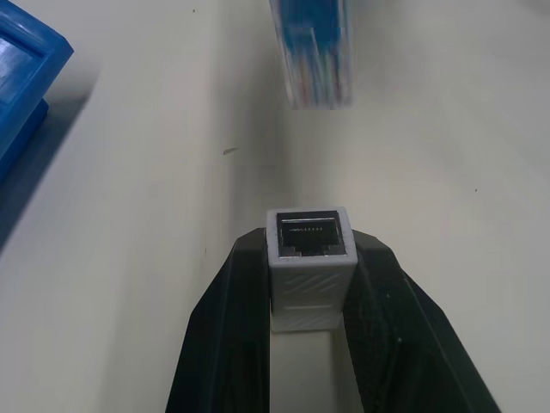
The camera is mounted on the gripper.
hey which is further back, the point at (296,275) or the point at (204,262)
point at (204,262)

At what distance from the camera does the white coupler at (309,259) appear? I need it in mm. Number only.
74

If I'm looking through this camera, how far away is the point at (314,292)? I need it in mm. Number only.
80

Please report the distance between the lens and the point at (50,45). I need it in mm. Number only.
132

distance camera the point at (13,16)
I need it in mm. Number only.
125

